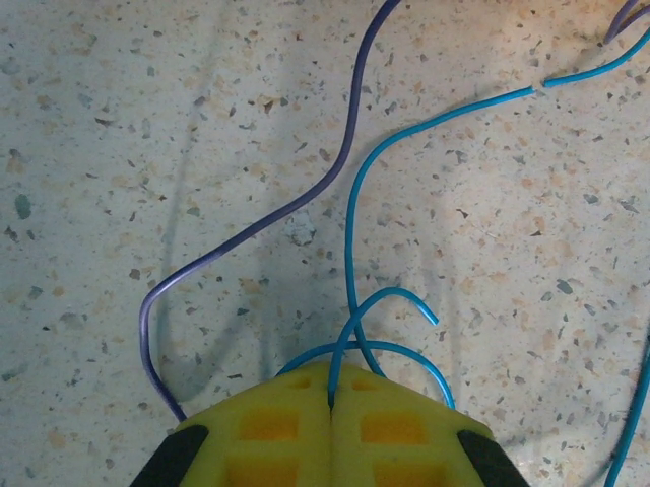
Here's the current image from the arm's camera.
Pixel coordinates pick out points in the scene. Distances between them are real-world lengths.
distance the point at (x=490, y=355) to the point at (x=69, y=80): 124 mm
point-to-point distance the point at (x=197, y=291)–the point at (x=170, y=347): 14 mm
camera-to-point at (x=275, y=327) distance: 94 mm
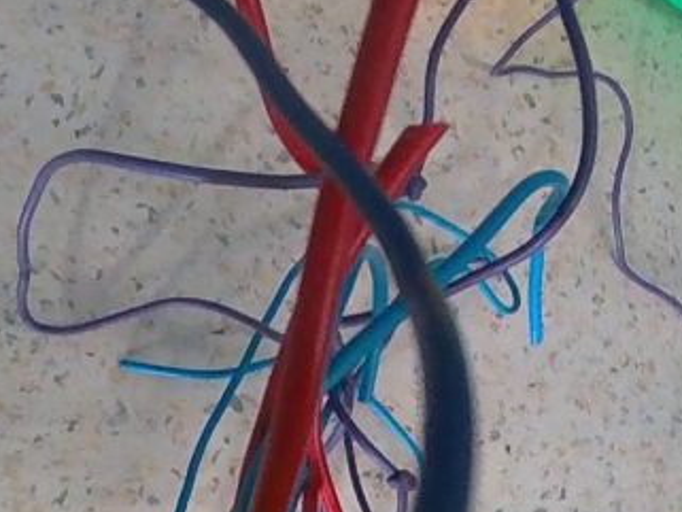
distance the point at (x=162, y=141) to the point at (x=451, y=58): 88 mm
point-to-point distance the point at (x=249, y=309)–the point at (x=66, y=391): 45 mm
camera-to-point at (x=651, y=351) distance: 260 mm
